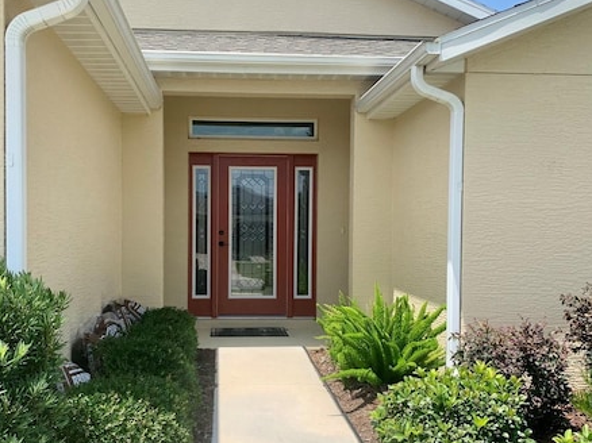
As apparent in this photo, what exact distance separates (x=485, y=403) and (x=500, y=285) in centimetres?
213

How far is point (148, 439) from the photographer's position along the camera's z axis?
3.13 metres

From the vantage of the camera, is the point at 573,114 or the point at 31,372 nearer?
the point at 31,372

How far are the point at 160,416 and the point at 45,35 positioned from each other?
2.91 meters

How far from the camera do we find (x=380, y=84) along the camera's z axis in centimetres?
627

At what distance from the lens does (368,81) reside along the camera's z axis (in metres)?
7.27

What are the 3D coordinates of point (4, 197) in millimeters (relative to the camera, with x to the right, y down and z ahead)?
(-1834, -148, 3526)

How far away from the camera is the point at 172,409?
352 centimetres

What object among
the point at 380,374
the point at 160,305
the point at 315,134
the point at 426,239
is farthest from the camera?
the point at 315,134

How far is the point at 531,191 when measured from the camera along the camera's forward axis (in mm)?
5293

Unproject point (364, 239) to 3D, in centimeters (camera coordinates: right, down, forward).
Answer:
(89, 24, 746)

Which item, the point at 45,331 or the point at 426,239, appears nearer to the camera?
the point at 45,331

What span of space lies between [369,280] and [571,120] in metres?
3.13

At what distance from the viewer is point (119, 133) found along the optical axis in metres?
7.28

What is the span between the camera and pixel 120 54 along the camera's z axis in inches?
197

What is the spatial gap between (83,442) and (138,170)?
15.7 feet

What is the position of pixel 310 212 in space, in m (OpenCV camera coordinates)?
(0.22, -0.13, 8.84)

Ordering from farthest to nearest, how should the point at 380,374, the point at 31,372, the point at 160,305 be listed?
1. the point at 160,305
2. the point at 380,374
3. the point at 31,372

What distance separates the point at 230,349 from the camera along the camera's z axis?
6909 mm

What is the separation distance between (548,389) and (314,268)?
4.99m

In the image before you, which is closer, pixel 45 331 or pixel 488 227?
pixel 45 331

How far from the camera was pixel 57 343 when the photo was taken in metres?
2.95

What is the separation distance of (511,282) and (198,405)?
3.02m
